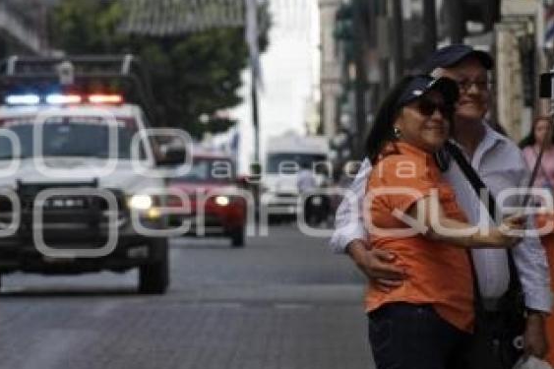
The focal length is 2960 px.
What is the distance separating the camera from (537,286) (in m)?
9.44

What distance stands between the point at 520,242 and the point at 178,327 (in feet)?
45.5

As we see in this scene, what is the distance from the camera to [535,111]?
46.9m

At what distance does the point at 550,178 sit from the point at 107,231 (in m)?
4.46

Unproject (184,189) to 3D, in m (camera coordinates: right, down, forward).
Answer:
(-1.69, 0.09, 54.04)

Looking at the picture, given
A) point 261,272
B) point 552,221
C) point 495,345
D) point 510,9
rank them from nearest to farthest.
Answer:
point 495,345, point 552,221, point 261,272, point 510,9

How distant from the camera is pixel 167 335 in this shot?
2199cm

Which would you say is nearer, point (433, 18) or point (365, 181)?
point (365, 181)

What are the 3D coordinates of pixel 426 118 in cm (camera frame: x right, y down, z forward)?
(47, -21, 924)

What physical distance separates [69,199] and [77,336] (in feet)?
19.7

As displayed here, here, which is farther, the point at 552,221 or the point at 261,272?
the point at 261,272

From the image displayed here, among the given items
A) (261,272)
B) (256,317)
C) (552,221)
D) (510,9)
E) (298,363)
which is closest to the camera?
(552,221)

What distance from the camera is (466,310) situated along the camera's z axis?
919 cm

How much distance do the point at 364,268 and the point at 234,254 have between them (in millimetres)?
37583

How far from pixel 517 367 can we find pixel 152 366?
9.78m

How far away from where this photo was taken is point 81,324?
2311 centimetres

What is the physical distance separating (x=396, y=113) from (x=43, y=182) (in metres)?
18.5

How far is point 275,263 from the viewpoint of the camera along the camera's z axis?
42.0 m

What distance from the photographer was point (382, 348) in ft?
30.3

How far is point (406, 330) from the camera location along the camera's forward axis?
9.13 metres

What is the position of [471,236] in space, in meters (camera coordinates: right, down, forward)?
(0.59, 0.16, 9.05)

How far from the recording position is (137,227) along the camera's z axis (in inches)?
1097

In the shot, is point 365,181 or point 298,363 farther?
point 298,363
